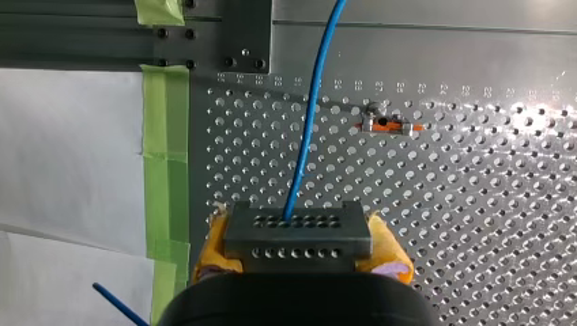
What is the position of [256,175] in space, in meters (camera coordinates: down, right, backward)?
(0.002, -0.036, -0.436)

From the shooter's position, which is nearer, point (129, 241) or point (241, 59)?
point (241, 59)

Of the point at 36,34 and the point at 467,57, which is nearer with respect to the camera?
the point at 467,57

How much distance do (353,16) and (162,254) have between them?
12.91 inches

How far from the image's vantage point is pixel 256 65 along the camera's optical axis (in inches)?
15.94

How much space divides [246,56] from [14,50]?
0.879ft

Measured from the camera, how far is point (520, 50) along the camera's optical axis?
375 mm

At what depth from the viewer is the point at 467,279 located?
0.426 m

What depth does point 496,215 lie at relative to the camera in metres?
0.408

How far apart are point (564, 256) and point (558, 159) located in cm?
9.8

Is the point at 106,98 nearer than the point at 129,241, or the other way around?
the point at 106,98

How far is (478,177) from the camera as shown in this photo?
404mm

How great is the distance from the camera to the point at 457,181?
407mm

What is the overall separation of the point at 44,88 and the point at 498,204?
49.5cm

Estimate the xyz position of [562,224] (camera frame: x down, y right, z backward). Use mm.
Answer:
(49, 266, -401)

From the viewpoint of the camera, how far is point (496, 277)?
0.421 m

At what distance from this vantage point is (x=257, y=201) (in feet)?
1.451
